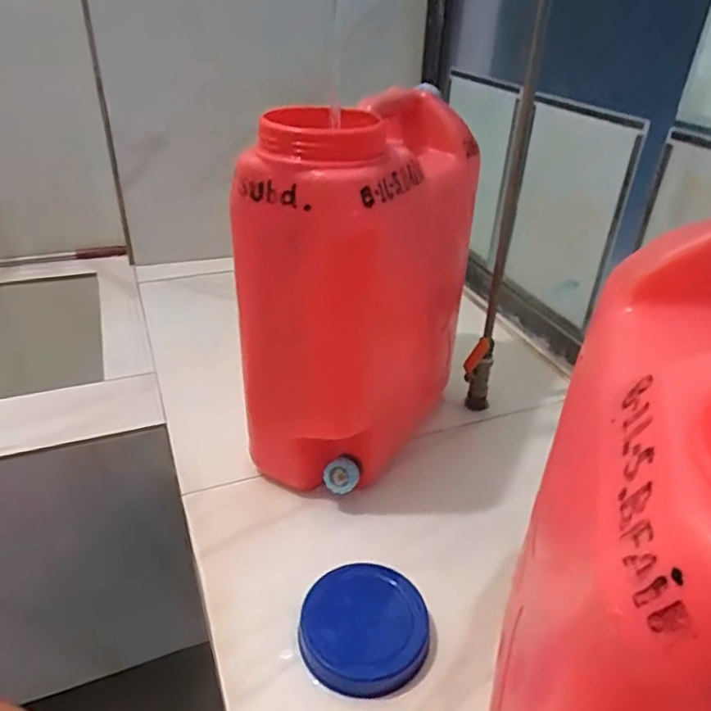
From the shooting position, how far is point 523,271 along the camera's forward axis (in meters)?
1.064

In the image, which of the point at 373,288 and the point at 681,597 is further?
the point at 373,288

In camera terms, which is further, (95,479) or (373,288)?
(95,479)

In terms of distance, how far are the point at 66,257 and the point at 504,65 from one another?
100.7 centimetres

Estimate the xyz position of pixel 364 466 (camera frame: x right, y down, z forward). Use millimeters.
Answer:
(11, 133, 699)

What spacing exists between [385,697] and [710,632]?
409 millimetres

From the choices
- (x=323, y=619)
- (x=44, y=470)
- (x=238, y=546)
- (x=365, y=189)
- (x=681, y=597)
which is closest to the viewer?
(x=681, y=597)

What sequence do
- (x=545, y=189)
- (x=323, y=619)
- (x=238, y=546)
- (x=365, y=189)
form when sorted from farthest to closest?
(x=545, y=189), (x=238, y=546), (x=323, y=619), (x=365, y=189)

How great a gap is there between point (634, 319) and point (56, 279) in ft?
3.574

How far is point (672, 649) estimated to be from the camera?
0.178 m

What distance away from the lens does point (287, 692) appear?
50.4cm

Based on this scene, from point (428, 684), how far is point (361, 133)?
1.592 feet

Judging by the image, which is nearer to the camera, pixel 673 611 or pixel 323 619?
pixel 673 611

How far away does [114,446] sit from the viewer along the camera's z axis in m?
0.787

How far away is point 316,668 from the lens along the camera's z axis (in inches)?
20.01

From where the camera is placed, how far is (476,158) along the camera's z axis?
0.683m

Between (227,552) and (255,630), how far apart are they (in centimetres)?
9.8

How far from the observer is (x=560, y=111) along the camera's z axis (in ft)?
2.869

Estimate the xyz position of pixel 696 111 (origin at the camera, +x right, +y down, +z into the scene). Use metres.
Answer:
(0.392, -0.280, 0.671)

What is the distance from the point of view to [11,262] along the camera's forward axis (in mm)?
1159

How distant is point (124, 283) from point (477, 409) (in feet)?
2.281

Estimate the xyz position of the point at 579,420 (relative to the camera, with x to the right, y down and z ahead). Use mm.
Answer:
(155, 45, 404)

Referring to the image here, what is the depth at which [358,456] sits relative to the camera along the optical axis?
69.2 cm
